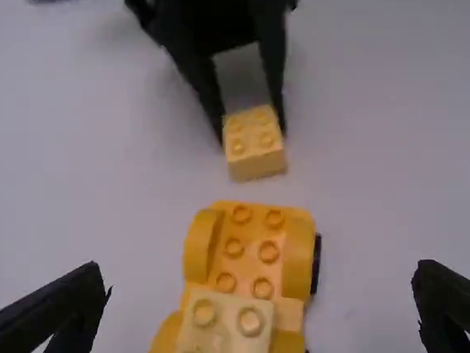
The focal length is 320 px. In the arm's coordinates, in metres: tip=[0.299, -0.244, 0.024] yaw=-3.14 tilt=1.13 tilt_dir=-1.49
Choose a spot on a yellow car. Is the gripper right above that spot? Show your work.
Yellow car: pixel (252, 255)
Going straight down, the gripper lands at: (271, 301)
Gap right in the image ≈ -0.010 m
Gap up in the image ≈ 0.023 m
Image right, in the arm's axes = (cos(yaw), sin(yaw)) = (cos(-3.14), sin(-3.14)) = (-1.000, -0.002)
Image up, in the arm's axes = (-sin(yaw), cos(yaw)) = (0.002, -1.000)
Move = gap right × image right + gap up × image up = -0.010 × (-1.000, -0.002) + 0.023 × (0.002, -1.000) = (0.010, -0.023) m
Target = tip + move = (0.299, -0.244) + (0.010, -0.023) = (0.309, -0.267) m
Length of the move = √(0.010² + (-0.023)²) = 0.025 m
Lined up (within 0.02 m)? 0.025 ≥ 0.02, so no
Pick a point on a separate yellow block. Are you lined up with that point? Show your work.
Separate yellow block: pixel (252, 137)
Going straight down, the gripper lands at: (271, 301)
Gap right in the image ≈ -0.011 m
Gap up in the image ≈ 0.093 m
Image right, in the arm's axes = (cos(yaw), sin(yaw)) = (cos(-3.14), sin(-3.14)) = (-1.000, -0.002)
Image up, in the arm's axes = (-sin(yaw), cos(yaw)) = (0.002, -1.000)
Move = gap right × image right + gap up × image up = -0.011 × (-1.000, -0.002) + 0.093 × (0.002, -1.000) = (0.011, -0.093) m
Target = tip + move = (0.299, -0.244) + (0.011, -0.093) = (0.310, -0.337) m
Length of the move = √(0.011² + (-0.093)²) = 0.094 m
Lined up (within 0.02 m)? 0.094 ≥ 0.02, so no
